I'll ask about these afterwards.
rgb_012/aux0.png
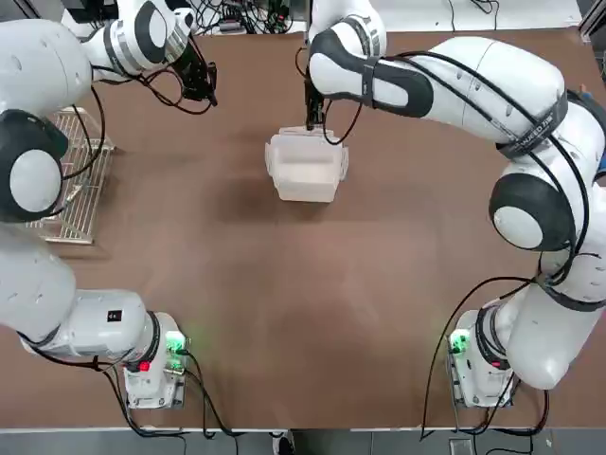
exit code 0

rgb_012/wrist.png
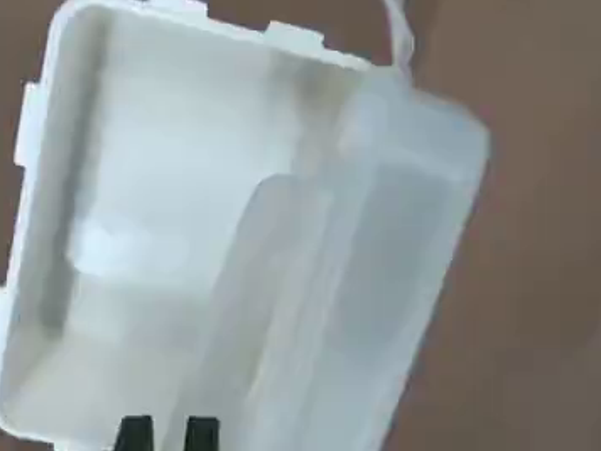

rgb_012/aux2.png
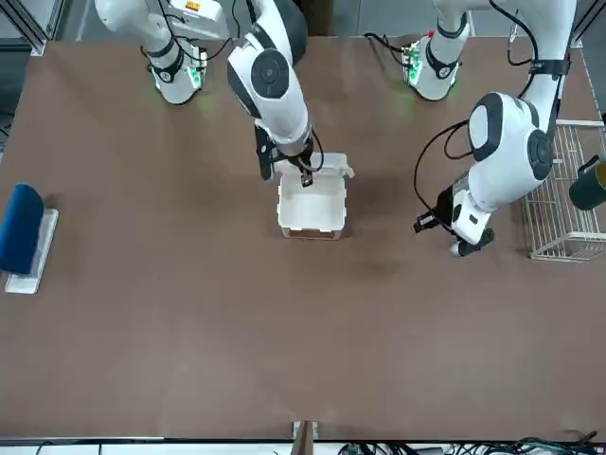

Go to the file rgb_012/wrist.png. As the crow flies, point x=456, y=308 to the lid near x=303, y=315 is 0.285 m.
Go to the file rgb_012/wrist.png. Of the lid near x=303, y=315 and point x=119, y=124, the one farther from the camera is point x=119, y=124.
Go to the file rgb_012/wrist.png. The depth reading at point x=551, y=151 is 0.430 m.
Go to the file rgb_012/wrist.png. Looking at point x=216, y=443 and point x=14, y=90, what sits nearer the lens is point x=216, y=443.
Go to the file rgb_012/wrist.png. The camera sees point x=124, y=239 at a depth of 0.393 m.
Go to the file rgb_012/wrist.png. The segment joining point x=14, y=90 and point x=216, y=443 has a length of 0.296 m.
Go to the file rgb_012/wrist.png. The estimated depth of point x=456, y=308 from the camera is 0.455 m.
